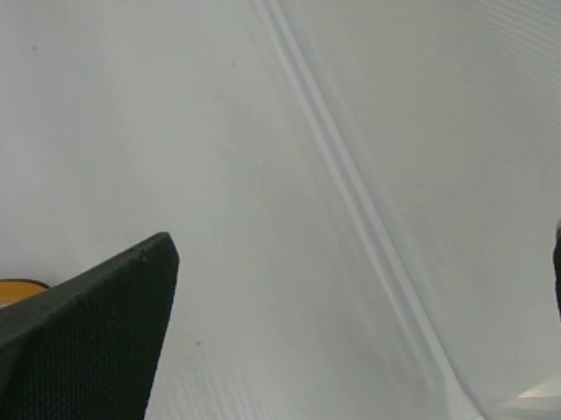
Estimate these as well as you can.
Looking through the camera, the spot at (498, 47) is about 43.4 cm away.
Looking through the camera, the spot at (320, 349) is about 38.8 cm away.
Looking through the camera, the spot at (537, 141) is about 41.3 cm away.
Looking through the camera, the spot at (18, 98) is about 44.7 cm away.
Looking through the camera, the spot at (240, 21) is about 45.3 cm away.
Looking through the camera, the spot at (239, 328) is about 39.5 cm away.
